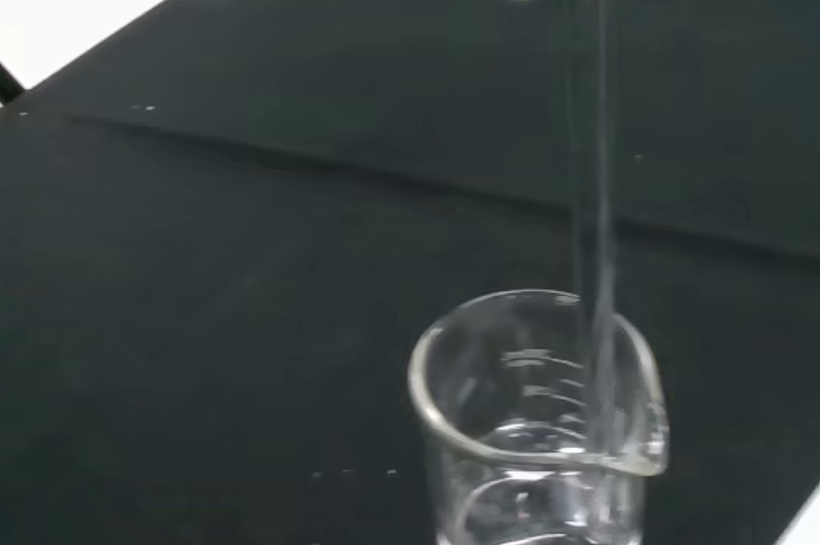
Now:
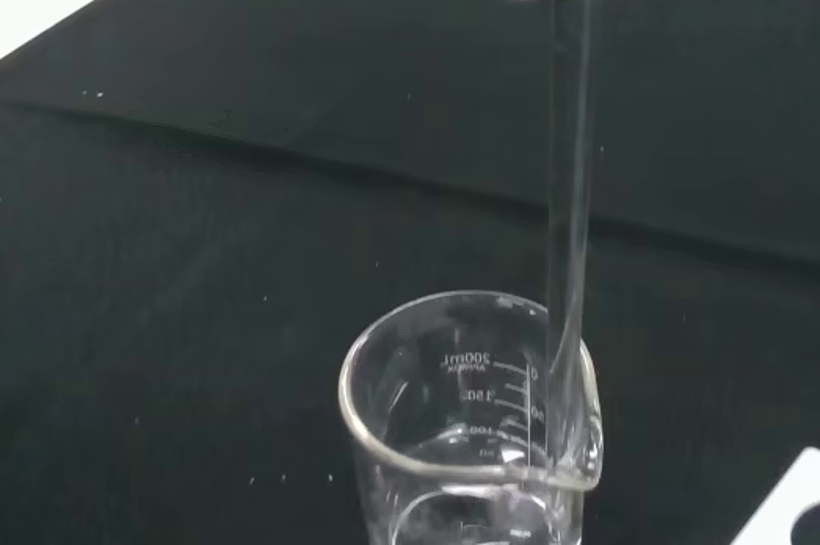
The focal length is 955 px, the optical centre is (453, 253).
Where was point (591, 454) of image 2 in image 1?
[655, 440]
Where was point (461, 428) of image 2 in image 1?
[521, 422]
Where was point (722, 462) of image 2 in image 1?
[769, 456]
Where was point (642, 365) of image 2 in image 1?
[688, 364]
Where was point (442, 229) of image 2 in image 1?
[488, 234]
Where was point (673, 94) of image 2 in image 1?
[708, 102]
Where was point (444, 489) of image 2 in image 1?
[511, 475]
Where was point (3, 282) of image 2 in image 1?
[68, 289]
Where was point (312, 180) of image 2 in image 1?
[359, 189]
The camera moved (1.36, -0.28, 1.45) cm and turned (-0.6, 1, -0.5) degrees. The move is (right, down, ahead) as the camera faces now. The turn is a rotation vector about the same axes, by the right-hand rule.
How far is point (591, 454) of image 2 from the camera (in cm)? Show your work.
Match in image 1: (655, 440)
Lens distortion: small
Without the rotation = (655, 440) rotated by (0.6, -1, 0.5) degrees = (636, 431)
Shift in x = 636 - 591 = 45 px
Pixels from centre = 636 - 453 = 183 px
Depth = (focal length * move right - pixels from centre * move ahead) / shift = (955 * 1.36 - 183 * 1.45) / 45 = (1298.8 - 265.35) / 45 = 1033.45 / 45 = 23.0 cm
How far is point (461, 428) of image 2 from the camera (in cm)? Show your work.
Match in image 1: (521, 422)
Lens distortion: small
Without the rotation = (521, 422) rotated by (0.6, -1, 0.5) degrees = (503, 412)
Shift in x = 503 - 461 = 42 px
Pixels from centre = 503 - 453 = 50 px
Depth = (focal length * move right - pixels from centre * move ahead) / shift = (955 * 1.36 - 50 * 1.45) / 42 = (1298.8 - 72.5) / 42 = 1226.3 / 42 = 29.2 cm
